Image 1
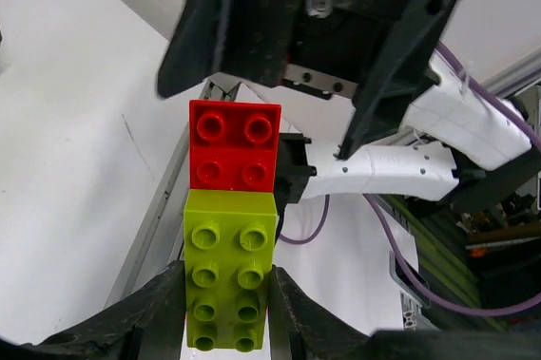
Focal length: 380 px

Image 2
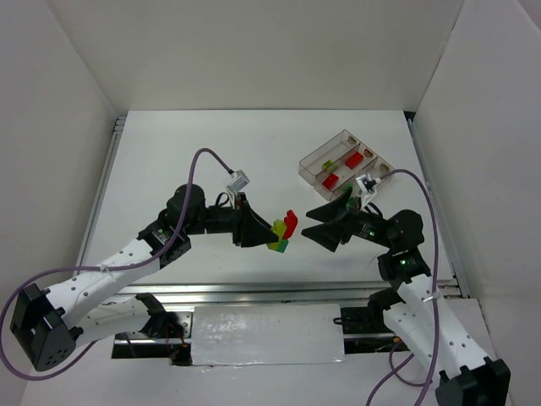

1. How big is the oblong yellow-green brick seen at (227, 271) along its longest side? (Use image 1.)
around 0.061 m
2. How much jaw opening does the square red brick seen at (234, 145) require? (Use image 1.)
Just about 0.032 m.
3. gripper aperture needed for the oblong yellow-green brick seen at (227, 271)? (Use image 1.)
Roughly 0.030 m.
